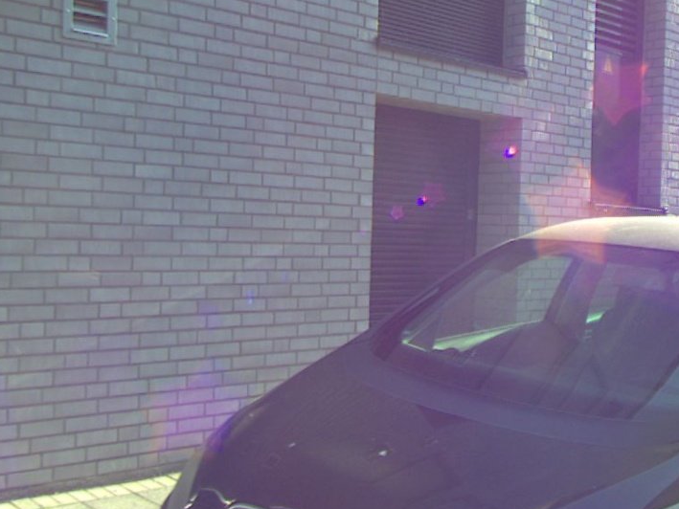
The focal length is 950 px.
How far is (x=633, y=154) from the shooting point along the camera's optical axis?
8875 millimetres

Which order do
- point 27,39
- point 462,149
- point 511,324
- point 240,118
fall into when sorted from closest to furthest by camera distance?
1. point 511,324
2. point 27,39
3. point 240,118
4. point 462,149

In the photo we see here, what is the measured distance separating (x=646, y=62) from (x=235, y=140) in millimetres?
4933

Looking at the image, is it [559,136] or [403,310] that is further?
[559,136]

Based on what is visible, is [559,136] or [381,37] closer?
[381,37]

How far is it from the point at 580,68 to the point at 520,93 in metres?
0.83

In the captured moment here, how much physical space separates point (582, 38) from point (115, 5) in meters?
4.30

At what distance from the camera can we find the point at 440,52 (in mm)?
6940

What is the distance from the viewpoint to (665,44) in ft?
28.9

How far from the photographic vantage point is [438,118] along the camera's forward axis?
290 inches

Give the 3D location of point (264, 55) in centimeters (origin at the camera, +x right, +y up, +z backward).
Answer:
(-45, 115, -567)

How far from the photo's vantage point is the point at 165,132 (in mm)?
5217

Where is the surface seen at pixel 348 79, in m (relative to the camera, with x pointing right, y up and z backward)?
(0.05, 1.08, -6.11)

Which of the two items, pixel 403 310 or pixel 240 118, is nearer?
pixel 403 310

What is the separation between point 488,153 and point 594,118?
1236mm

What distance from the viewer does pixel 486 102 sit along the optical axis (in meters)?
7.04

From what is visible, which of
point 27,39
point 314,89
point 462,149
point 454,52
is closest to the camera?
point 27,39

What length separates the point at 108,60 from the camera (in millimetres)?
4976

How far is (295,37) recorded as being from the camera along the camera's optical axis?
5794mm

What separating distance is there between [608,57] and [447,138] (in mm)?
2063

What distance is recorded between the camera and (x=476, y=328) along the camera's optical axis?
10.7ft

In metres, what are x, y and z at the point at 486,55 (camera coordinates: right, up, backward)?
(1.14, 1.48, -7.37)

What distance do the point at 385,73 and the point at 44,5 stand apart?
95.0 inches
